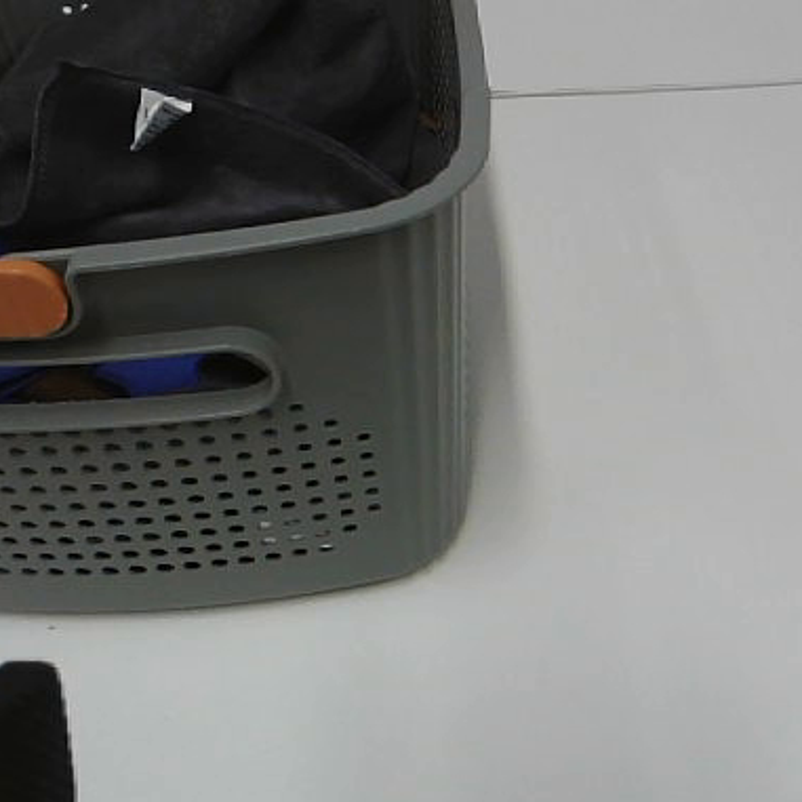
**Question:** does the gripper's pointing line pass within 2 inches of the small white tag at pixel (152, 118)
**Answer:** nope

